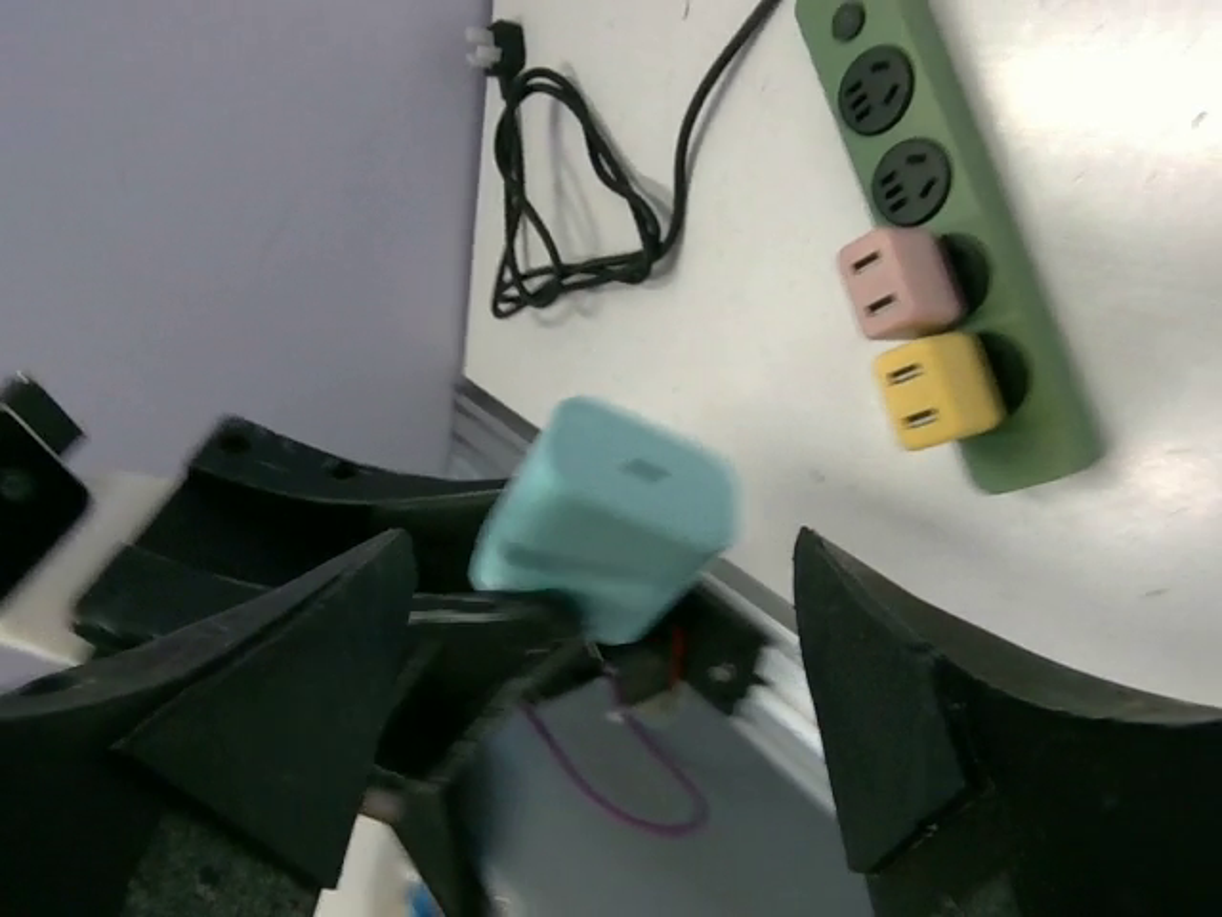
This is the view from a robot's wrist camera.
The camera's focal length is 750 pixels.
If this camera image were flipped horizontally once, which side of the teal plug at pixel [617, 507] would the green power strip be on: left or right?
left
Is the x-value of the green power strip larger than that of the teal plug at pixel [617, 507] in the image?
yes
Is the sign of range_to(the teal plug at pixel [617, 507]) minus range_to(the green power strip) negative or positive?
negative
